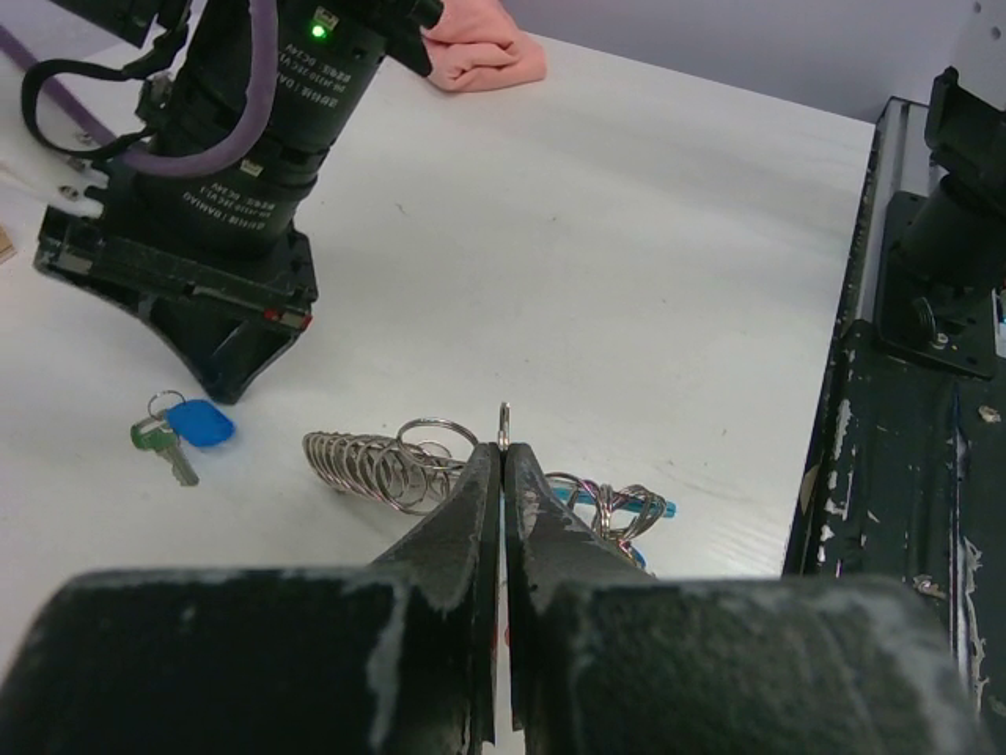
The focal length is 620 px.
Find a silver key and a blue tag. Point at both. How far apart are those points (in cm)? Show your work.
Silver key: pixel (151, 433), depth ~ 30.6 cm
Blue tag: pixel (197, 420), depth ~ 29.6 cm
Gap in the image plane ~ 2.9 cm
Depth gap = 30.6 - 29.6 = 1.0 cm
Total distance = sqrt(gap in the image plane**2 + depth gap**2) = sqrt(2.9**2 + 1.0**2) = 3.1 cm
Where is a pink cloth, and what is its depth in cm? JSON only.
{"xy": [480, 54], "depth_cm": 56.4}
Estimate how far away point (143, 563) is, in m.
0.265
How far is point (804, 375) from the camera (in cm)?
36.7
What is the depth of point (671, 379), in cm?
35.8
